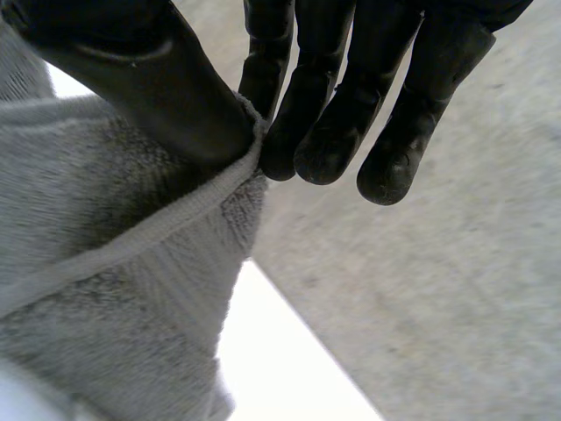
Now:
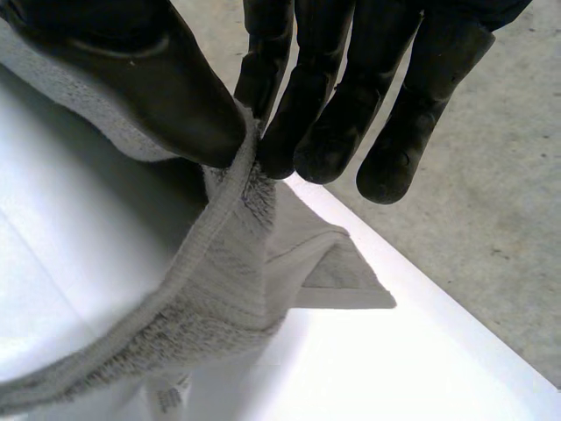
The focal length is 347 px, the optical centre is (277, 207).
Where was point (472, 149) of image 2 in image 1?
[382, 260]
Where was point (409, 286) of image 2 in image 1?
[314, 374]
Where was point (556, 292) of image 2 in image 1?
[435, 392]
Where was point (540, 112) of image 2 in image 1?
[434, 241]
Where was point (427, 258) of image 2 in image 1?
[338, 346]
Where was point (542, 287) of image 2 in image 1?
[425, 386]
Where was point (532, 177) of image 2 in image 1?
[425, 292]
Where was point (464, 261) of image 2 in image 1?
[367, 354]
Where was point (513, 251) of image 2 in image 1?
[406, 351]
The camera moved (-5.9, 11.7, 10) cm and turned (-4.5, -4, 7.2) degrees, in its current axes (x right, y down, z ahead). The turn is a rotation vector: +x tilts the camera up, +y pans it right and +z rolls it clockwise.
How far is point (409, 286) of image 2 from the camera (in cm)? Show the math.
Match in image 1: (314, 374)
Lens distortion: small
Without the rotation = (314, 374) rotated by (4.5, 4, -7.2) degrees = (356, 336)
Parallax in x = 356 - 409 = -53 px
Pixels from centre = 356 - 277 = 79 px
Depth = (focal length × move right - pixels from centre × move ahead) / parallax = (347 × (-5.9) - 79 × 10) / (-53) = (-2047.3 - 790) / (-53) = -2837.3 / (-53) = 53.5 cm
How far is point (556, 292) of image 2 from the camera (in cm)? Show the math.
Match in image 1: (435, 392)
Lens distortion: small
Without the rotation = (435, 392) rotated by (4.5, 4, -7.2) degrees = (479, 342)
Parallax in x = 479 - 556 = -77 px
Pixels from centre = 479 - 277 = 202 px
Depth = (focal length × move right - pixels from centre × move ahead) / parallax = (347 × (-5.9) - 202 × 10) / (-77) = (-2047.3 - 2020) / (-77) = -4067.3 / (-77) = 52.8 cm
